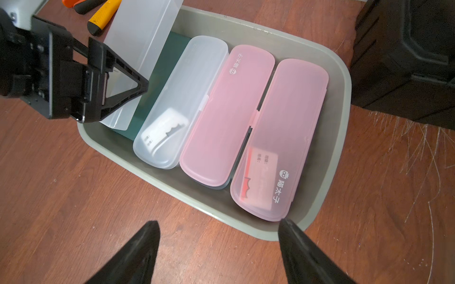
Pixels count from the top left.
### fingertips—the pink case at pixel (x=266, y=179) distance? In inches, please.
4.6 in.

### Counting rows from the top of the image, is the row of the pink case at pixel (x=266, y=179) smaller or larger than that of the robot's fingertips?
The row number is smaller for the pink case at pixel (x=266, y=179).

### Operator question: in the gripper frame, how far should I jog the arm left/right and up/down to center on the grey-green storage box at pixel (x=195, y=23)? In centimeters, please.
In the gripper frame, pointing the fingers straight at the grey-green storage box at pixel (x=195, y=23) calls for a shift of 5.0 cm left and 13.5 cm up.

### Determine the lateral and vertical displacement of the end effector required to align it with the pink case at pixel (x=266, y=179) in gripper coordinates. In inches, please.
The alignment correction needed for the pink case at pixel (x=266, y=179) in the gripper's frame is 2.1 in right and 1.6 in down.

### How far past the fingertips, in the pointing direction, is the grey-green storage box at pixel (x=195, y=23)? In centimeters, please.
26.5 cm.

